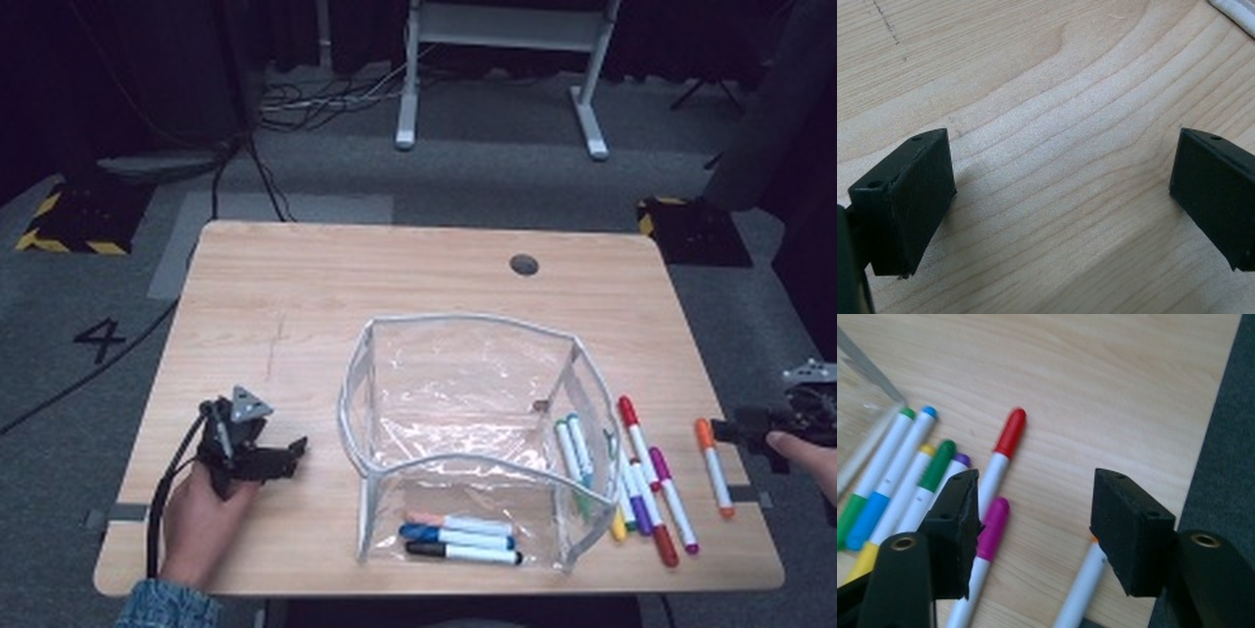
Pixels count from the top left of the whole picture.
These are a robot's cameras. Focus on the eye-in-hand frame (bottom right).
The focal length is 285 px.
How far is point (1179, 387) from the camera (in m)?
0.252
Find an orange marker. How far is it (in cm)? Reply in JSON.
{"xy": [1078, 589], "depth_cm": 19.4}
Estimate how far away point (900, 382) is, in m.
0.291
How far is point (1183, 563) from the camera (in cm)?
6.2
